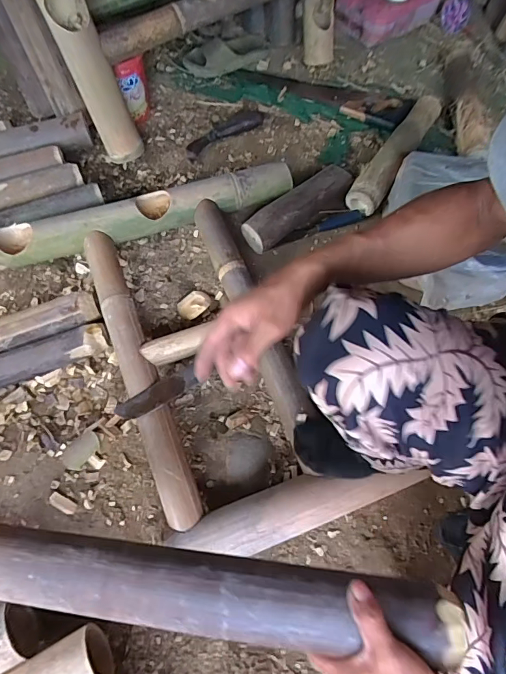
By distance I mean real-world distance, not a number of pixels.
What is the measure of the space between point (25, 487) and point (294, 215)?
2.288ft

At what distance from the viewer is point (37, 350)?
29.03 inches

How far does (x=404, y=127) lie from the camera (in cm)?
101.3

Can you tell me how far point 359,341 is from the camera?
12.40 inches

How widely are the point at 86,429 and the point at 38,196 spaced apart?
50.1 centimetres

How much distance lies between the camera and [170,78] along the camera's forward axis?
1091mm

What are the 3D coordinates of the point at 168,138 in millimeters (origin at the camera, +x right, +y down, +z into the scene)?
(-206, -487, 1040)

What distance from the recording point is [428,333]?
1.080 feet

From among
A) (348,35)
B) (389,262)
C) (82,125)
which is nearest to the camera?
(389,262)

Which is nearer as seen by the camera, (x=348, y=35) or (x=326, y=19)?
(x=326, y=19)

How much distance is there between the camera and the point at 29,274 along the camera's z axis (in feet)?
2.844

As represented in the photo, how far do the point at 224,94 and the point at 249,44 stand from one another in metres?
0.220

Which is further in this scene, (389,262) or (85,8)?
(85,8)

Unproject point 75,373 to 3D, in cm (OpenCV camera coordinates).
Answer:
(-32.5, 6.7, 78.1)

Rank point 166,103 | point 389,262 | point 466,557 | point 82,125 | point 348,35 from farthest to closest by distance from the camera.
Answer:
point 348,35 > point 166,103 > point 82,125 > point 466,557 > point 389,262

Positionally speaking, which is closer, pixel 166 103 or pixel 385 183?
pixel 385 183

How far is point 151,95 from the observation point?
1.088m

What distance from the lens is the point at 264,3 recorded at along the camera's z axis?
1024mm

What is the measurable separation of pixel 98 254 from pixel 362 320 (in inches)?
24.33

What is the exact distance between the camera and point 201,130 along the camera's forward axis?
3.448ft

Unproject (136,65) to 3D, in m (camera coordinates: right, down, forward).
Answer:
(-0.254, -0.591, 0.923)

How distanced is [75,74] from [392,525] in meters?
1.027

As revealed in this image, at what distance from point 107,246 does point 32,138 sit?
34.4cm
